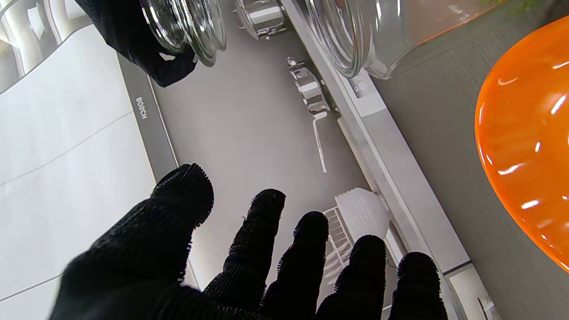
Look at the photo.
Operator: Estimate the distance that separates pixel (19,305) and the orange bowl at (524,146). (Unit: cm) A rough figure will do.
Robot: approximately 82 centimeters
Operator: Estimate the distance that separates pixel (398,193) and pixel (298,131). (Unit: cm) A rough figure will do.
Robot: approximately 23 centimeters
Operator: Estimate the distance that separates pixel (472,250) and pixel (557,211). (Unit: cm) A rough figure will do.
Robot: approximately 28 centimeters
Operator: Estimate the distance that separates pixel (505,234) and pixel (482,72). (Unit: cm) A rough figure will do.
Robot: approximately 21 centimeters
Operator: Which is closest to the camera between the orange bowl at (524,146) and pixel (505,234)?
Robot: the orange bowl at (524,146)
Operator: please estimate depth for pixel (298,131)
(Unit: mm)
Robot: approximately 491 millimeters
